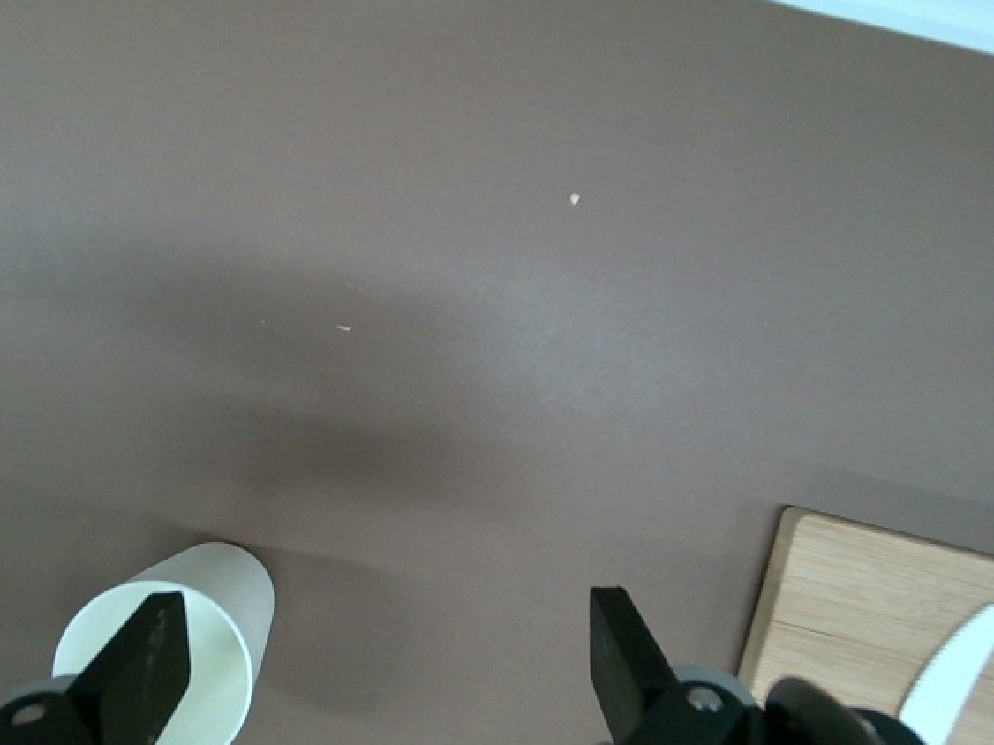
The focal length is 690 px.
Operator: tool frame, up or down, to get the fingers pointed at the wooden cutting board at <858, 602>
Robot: You'd move down.
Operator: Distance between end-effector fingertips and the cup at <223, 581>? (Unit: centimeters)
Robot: About 14.3 centimeters from the cup at <223, 581>.
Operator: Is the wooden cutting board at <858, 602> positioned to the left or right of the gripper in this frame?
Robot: Right for the wooden cutting board at <858, 602>.
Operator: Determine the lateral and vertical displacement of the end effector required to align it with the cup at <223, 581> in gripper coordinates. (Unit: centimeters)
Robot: It's 7.4 centimeters left and 4.9 centimeters down.
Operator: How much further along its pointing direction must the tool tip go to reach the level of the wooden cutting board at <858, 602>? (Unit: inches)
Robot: Something like 5.5 inches.
